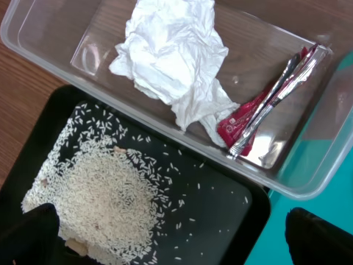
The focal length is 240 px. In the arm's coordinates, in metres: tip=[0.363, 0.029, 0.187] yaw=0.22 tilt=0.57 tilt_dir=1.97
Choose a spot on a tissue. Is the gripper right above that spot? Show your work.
Tissue: pixel (173, 51)
Going straight down, the gripper lands at: (191, 177)
Error right in the picture ≈ -0.019 m
Error up in the picture ≈ 0.141 m
Picture right, in the arm's axes = (cos(yaw), sin(yaw)) = (cos(0.22), sin(0.22)) = (0.976, 0.218)
Picture up, in the arm's axes = (-sin(yaw), cos(yaw)) = (-0.218, 0.976)
Move = error right · picture right + error up · picture up = -0.019 · (0.976, 0.218) + 0.141 · (-0.218, 0.976) = (-0.049, 0.133) m
Goal = tip + move = (0.363, 0.029) + (-0.049, 0.133) = (0.314, 0.162) m
Distance to move = √((-0.049)² + 0.133²) = 0.142 m
Lined up (within 0.02 m)? 0.142 ≥ 0.02, so no
